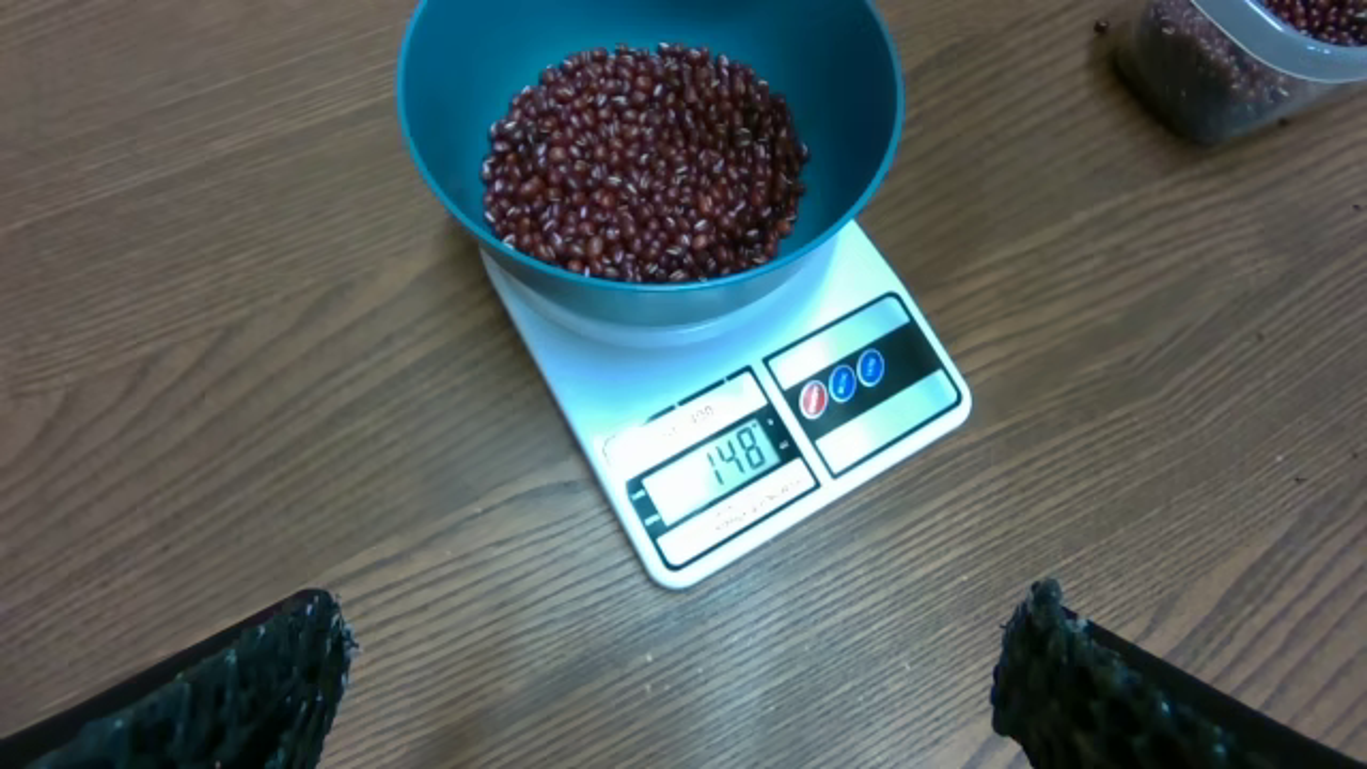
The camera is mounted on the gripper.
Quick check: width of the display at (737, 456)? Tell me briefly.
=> The width of the display at (737, 456) is 0.021 m.
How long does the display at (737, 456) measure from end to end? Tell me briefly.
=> Physically, the display at (737, 456) is about 0.050 m in length.
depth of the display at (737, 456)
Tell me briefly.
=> The display at (737, 456) lies at roughly 0.269 m from the camera.
